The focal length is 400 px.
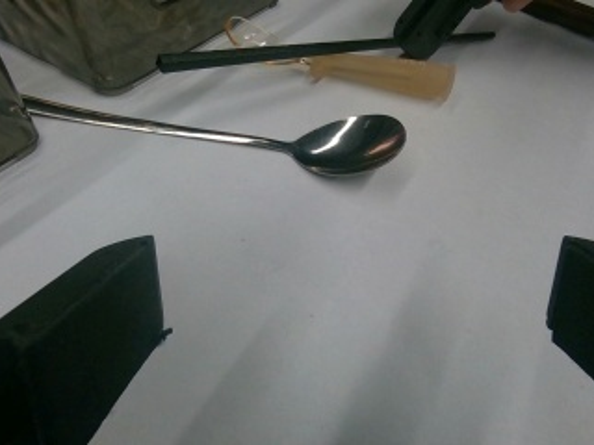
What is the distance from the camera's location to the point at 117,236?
0.151 meters

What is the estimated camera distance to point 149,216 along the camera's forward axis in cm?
15.7

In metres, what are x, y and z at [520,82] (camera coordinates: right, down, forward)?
(0.144, -0.090, 0.250)

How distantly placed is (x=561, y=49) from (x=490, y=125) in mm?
134

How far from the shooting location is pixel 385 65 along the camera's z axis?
21.7cm

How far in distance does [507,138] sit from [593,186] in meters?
0.048

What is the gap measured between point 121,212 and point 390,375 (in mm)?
115

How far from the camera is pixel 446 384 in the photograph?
127 millimetres

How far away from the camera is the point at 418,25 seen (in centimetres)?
23.0

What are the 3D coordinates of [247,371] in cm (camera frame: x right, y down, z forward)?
(-1.5, 4.6, 12.5)

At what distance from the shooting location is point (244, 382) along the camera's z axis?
122 mm

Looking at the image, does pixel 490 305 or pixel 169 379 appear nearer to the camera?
pixel 169 379

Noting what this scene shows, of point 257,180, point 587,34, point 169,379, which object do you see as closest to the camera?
point 169,379

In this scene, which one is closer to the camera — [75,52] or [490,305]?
[490,305]

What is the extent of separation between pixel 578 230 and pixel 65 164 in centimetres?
22.5

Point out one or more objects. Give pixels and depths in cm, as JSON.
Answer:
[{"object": "chopstick", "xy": [296, 50], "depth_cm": 20.2}, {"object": "spoon", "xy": [351, 143], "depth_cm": 17.0}]

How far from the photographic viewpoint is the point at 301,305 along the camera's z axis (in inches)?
5.52

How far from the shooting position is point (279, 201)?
0.553 feet
